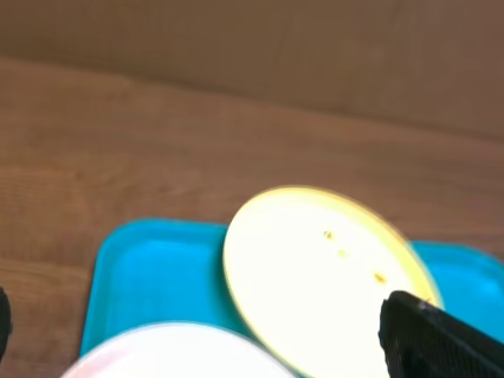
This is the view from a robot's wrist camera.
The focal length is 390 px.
Relative to the end effector, the tray at (159, 283) falls on the left.
In the photo, the yellow plate at (318, 260) is found to the right of the gripper.
To be level with the tray at (159, 283), the gripper must still advance 174 mm.
